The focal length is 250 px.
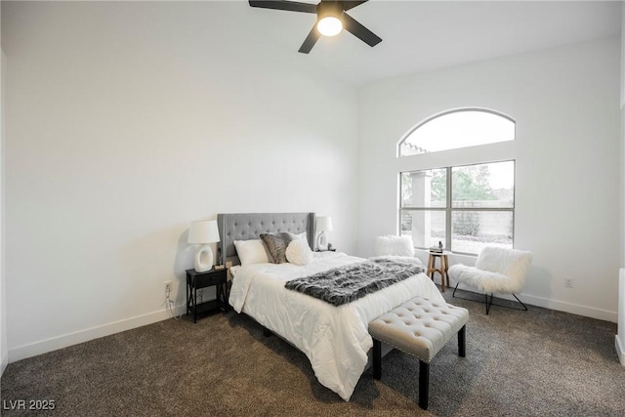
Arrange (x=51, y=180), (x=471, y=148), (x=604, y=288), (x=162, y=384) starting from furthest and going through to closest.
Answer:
1. (x=471, y=148)
2. (x=604, y=288)
3. (x=51, y=180)
4. (x=162, y=384)

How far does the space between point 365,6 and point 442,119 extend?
2.42m

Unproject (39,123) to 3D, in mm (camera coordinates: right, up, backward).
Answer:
(-2463, 767, -2279)

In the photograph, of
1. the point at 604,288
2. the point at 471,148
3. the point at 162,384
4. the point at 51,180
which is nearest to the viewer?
the point at 162,384

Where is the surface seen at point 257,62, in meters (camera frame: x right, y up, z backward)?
(-0.82, 2.18, -3.76)

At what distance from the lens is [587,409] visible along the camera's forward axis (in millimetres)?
1700

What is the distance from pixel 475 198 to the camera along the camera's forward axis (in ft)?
13.5

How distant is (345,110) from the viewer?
17.0ft

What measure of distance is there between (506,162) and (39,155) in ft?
18.4

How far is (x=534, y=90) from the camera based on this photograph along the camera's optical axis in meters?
3.51

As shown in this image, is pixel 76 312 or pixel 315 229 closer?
pixel 76 312

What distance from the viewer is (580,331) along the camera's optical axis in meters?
2.75

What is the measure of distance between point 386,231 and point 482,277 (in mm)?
1973

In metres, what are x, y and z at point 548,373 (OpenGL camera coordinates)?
(1.92, -1.35, -2.06)

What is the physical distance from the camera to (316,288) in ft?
7.08

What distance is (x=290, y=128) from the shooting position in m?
4.23

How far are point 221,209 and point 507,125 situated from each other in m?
4.40

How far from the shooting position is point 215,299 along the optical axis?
3.37 m

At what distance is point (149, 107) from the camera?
2.86 meters

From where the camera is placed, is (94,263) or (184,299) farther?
(184,299)

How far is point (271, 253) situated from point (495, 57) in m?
4.37

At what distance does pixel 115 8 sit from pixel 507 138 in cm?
522

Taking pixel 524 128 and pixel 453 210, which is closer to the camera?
pixel 524 128
